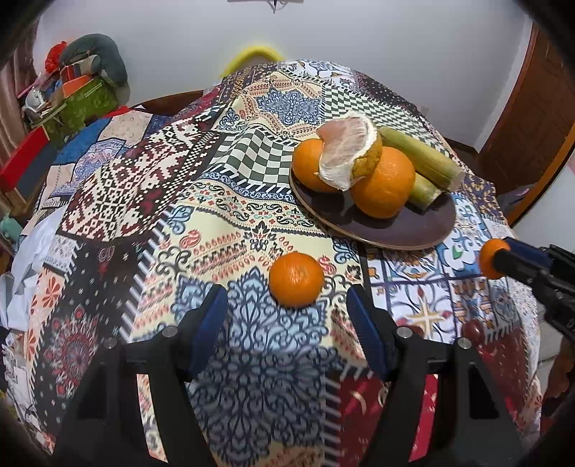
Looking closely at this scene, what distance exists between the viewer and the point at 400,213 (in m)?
0.210

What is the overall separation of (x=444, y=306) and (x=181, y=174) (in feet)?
0.932

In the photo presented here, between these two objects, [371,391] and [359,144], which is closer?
[371,391]

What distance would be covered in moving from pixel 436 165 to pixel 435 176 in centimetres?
1.2

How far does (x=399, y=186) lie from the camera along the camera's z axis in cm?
16.1

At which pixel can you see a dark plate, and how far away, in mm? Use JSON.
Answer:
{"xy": [413, 230], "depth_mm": 193}

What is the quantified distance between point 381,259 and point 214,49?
1.399 m

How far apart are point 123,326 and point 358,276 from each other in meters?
0.178

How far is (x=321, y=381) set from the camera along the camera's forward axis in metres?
0.117

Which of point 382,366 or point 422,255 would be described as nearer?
point 382,366

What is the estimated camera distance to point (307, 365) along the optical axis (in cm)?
12.4

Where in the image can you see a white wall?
(359, 32)

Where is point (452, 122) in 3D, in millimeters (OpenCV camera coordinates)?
(1435, -954, 1352)

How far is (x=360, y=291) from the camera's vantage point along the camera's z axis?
0.104 metres

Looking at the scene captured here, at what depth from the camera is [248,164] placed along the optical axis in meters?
0.228

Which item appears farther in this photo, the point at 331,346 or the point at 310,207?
the point at 310,207

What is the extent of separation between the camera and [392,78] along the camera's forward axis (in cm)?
110.6

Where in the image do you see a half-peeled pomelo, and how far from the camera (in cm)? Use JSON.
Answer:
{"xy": [344, 151], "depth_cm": 14.9}

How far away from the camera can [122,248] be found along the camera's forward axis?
150 mm

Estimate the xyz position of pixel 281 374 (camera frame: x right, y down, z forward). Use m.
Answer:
(-0.004, 0.090, 0.119)
